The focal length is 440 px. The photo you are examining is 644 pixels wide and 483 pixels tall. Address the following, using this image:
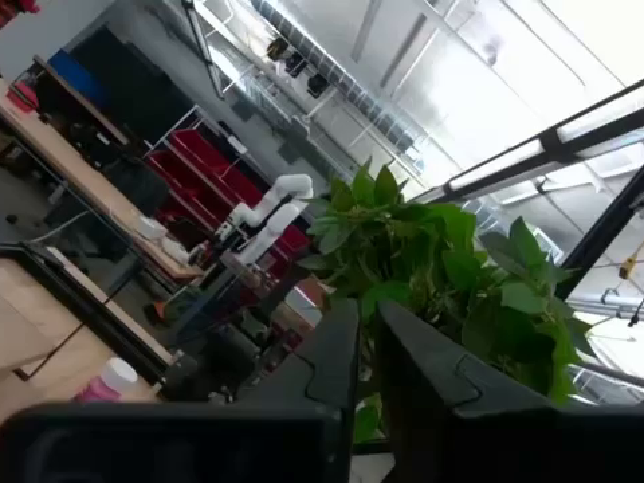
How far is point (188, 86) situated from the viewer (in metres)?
4.76

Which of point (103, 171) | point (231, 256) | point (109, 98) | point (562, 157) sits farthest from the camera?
point (109, 98)

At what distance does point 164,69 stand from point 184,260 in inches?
125.22

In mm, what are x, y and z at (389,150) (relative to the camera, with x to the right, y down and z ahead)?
(747, -995, 4779)

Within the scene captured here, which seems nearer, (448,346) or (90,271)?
(448,346)

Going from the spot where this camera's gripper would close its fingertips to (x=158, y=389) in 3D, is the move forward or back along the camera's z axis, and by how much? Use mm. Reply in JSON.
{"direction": "forward", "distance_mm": 596}

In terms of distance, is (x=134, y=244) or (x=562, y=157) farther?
(x=134, y=244)

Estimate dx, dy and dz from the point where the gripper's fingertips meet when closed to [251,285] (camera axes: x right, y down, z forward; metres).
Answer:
(-0.403, 0.223, 2.316)

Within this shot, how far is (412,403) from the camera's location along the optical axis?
7.5 cm

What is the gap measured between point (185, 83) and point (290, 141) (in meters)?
1.28

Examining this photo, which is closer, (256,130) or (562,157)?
(562,157)

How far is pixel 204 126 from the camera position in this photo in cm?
468.2

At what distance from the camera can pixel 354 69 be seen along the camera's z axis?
438.6 centimetres

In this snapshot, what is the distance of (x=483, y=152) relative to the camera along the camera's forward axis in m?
3.89

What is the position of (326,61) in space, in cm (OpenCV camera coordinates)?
(4.9, -183.8, 443.2)

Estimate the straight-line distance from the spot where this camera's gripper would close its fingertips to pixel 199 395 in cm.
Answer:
69.0

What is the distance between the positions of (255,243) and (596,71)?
2256mm

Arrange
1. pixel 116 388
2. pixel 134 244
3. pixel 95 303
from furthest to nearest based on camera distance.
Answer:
pixel 134 244 > pixel 95 303 > pixel 116 388

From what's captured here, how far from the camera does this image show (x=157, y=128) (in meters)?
4.52

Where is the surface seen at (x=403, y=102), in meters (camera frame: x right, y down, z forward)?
(0.810, -1.382, 4.322)

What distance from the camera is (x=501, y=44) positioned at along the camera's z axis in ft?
9.68

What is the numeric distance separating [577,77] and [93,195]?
2.86 m

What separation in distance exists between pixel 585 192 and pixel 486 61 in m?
1.37

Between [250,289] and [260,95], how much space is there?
314.5cm

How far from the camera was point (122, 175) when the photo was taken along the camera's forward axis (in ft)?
10.12

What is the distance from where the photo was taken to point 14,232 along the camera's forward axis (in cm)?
302.8

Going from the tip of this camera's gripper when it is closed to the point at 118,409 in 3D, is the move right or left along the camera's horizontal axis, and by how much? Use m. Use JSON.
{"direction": "left", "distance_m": 0.029}
